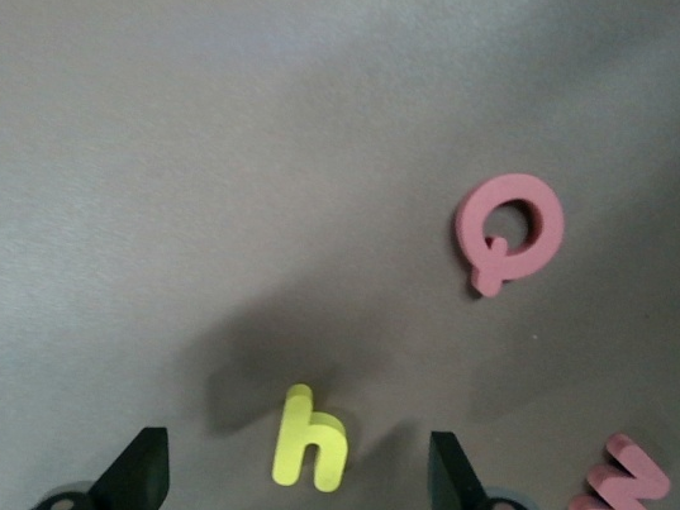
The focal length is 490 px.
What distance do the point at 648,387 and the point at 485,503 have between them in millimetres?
97

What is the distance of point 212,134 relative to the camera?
0.487 feet

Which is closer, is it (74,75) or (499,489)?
(74,75)

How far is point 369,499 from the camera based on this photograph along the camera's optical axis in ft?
0.564

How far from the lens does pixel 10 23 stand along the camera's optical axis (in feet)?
0.459

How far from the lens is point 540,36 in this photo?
0.150 metres

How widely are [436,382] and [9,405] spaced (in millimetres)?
143

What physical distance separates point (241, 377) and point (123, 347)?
4.0 cm

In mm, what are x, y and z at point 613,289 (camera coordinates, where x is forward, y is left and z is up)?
(164, -91, -11)

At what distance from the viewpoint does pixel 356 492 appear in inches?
6.74

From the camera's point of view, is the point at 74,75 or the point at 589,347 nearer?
the point at 74,75

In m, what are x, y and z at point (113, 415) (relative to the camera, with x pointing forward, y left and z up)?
(0.161, 0.076, -0.054)

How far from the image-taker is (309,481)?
17.0 cm

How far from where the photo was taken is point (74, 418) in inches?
6.31

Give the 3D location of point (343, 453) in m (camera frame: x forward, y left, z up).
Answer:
(0.162, -0.001, -0.067)

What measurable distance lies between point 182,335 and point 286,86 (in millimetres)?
85

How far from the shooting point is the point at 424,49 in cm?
14.8

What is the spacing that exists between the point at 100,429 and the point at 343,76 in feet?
0.459

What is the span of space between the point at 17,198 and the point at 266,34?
9.0 cm

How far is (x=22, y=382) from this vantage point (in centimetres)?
15.7
